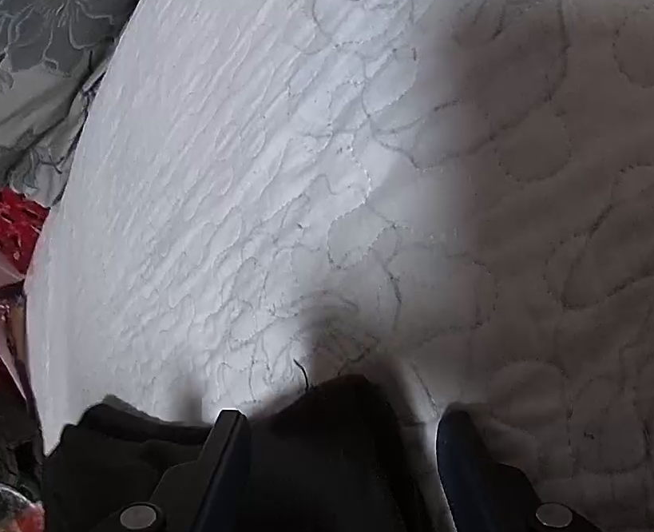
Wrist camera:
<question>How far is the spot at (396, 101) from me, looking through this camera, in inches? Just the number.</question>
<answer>4.8</answer>
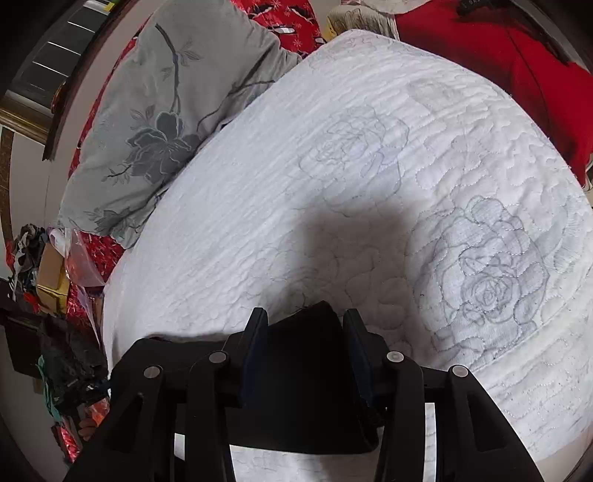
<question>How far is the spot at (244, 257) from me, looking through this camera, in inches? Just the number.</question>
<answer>8.0</answer>
